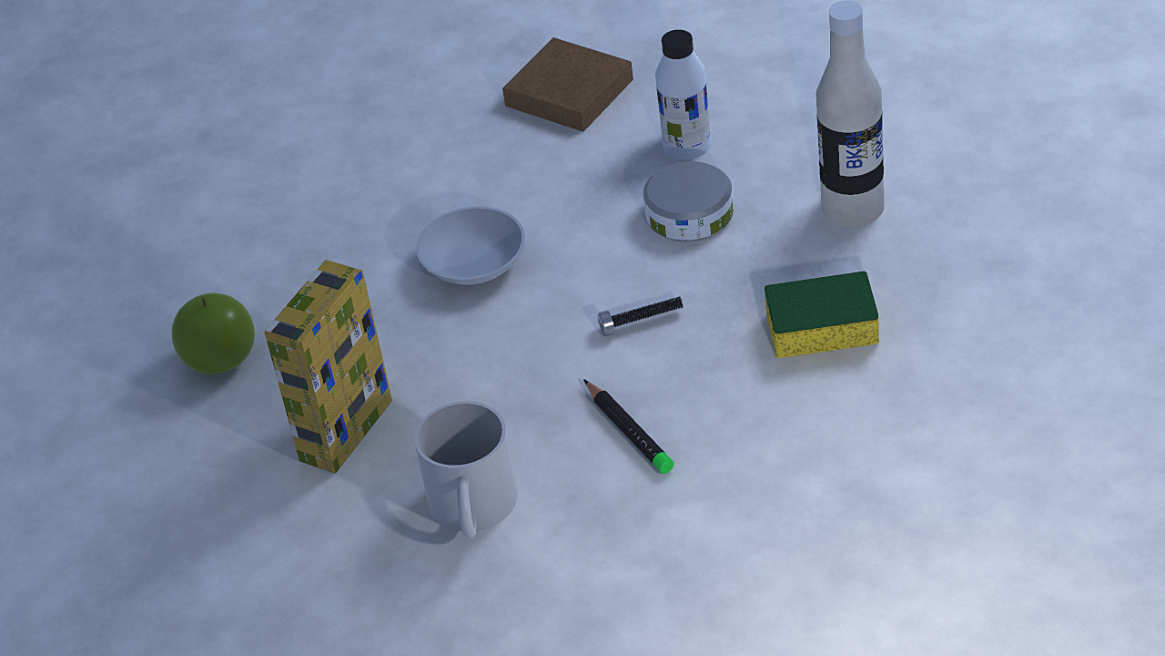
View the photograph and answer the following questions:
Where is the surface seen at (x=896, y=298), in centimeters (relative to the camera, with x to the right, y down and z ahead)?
(28.8, -2.7, 219.0)

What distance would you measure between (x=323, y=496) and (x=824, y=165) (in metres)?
0.56

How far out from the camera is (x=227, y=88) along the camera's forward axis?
253.1cm

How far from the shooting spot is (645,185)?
2294 mm

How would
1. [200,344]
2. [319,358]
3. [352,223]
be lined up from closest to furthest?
[319,358]
[200,344]
[352,223]

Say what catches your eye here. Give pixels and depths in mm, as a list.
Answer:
- can (688, 200): 2266 mm
- bottle (849, 125): 2183 mm

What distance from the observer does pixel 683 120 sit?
233.1cm

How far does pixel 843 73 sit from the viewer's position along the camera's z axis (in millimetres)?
2159

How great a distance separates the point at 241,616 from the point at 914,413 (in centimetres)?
60.5

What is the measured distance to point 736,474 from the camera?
2053mm

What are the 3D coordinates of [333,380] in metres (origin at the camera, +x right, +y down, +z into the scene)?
(-0.215, 0.045, 2.056)

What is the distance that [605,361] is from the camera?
2.17 m

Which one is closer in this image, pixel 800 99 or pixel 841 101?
pixel 841 101

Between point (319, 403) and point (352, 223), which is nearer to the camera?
point (319, 403)

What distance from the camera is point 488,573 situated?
200.1 centimetres

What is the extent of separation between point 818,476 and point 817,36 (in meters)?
0.62

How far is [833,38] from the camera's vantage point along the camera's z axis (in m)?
2.14

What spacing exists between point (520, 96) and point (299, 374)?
52.3cm
